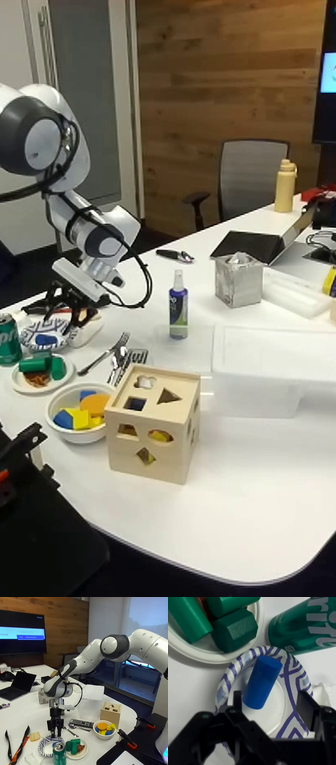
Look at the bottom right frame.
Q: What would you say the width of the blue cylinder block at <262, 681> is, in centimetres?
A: Looks like 2.9 cm.
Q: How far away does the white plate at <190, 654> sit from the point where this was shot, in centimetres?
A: It's about 18.3 cm away.
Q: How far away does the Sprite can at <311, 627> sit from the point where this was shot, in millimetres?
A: Roughly 190 mm.
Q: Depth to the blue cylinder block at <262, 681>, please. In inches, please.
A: Somewhere near 7.6 in.
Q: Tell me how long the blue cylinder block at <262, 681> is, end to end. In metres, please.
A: It measures roughly 0.065 m.
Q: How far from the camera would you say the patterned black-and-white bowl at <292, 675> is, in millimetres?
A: The depth is 241 mm.
